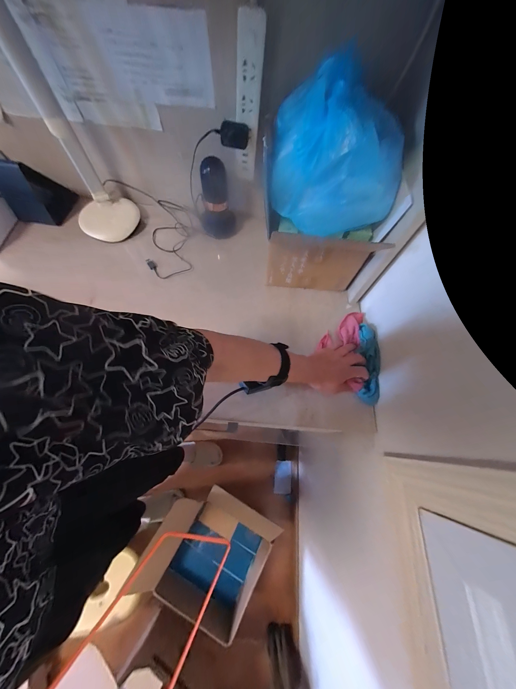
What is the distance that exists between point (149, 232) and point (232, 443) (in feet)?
3.115

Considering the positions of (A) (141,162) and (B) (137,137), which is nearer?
(B) (137,137)

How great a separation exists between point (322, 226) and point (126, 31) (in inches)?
16.99

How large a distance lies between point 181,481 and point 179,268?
0.964 meters

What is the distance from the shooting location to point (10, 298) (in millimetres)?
124

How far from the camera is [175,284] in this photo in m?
0.534

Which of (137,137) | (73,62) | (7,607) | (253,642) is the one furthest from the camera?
(253,642)

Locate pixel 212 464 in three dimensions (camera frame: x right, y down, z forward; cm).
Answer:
(-21.8, 57.1, 102.8)

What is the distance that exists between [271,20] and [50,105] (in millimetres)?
456

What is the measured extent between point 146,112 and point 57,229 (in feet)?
1.213

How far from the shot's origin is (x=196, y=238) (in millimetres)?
585

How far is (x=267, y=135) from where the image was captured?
43.7 cm

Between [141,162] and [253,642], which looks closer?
[141,162]

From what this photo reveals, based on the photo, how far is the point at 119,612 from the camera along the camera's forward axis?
2.273ft

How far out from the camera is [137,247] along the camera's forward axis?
57.3cm

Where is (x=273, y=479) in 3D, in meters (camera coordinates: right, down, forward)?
(0.074, 0.646, 1.037)

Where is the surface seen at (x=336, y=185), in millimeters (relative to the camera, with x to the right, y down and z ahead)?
(120, -242, 330)

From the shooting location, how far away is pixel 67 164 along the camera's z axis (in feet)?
1.716

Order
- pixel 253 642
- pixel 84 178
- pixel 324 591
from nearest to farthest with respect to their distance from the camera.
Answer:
pixel 84 178 < pixel 324 591 < pixel 253 642

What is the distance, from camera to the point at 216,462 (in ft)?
3.404

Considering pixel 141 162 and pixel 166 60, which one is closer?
pixel 166 60

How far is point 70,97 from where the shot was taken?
1.449 feet

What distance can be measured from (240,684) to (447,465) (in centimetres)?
118.8
